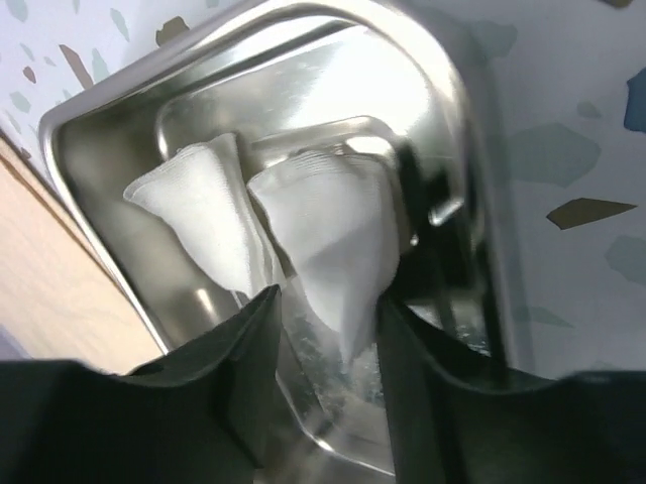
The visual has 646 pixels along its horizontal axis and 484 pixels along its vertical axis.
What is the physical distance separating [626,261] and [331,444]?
0.635 feet

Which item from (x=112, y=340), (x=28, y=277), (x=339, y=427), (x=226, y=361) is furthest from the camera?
(x=28, y=277)

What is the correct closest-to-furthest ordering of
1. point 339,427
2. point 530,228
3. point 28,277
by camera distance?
point 530,228
point 339,427
point 28,277

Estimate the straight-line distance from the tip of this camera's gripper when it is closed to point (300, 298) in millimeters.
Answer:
29

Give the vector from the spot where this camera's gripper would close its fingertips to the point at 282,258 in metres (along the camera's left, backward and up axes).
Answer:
(0.018, -0.008, 0.014)

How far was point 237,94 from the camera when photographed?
13.0cm

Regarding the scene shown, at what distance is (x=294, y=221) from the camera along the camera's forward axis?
0.419 ft

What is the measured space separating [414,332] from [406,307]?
22 mm

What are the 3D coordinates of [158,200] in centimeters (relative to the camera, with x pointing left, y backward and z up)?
(6.6, -15.2, 1.9)

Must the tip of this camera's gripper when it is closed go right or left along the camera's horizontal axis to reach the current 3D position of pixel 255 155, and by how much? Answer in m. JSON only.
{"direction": "left", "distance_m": 0.025}

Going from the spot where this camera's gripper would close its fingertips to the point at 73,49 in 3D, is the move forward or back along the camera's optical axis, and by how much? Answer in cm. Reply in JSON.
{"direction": "forward", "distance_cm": 3.0}

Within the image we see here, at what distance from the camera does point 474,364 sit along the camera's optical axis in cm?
7.7

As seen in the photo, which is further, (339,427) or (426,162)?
(339,427)

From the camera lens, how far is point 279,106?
125 mm

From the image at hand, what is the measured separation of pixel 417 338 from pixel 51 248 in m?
0.338

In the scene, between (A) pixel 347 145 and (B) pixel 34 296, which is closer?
(A) pixel 347 145

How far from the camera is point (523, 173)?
0.340 ft

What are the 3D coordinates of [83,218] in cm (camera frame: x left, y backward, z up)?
(9.2, -14.6, 1.1)

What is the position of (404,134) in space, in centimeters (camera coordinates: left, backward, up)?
(-2.0, -11.0, 3.2)

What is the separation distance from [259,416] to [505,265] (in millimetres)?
84

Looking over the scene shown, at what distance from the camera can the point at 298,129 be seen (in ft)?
0.416

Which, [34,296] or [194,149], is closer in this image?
[194,149]

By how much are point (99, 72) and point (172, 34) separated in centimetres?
5.9

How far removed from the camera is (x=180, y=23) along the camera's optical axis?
139 mm

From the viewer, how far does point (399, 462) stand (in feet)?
0.344

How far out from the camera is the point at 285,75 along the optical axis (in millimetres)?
118

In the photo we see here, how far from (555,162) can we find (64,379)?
0.352 feet
